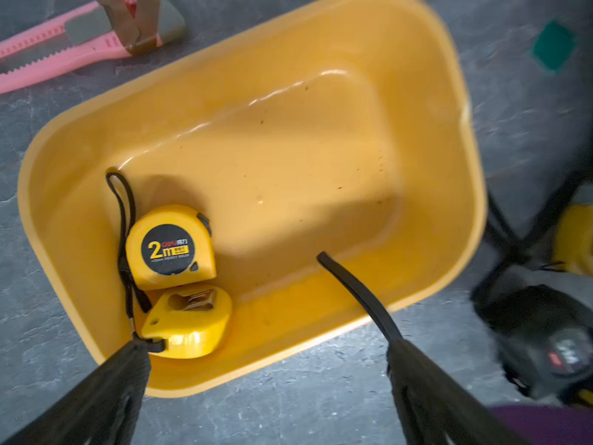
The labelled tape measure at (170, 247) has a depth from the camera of 177 millimeters.
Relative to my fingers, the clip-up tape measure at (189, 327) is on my left.
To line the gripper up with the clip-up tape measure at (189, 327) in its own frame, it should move 45 millimeters to the left and 40 millimeters down.
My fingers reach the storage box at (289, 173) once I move 23 millimeters to the right, 27 millimeters up and 132 millimeters forward.
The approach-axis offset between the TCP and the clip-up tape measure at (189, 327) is 48 millimeters.
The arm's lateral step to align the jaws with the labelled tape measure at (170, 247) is 65 millimeters to the left.
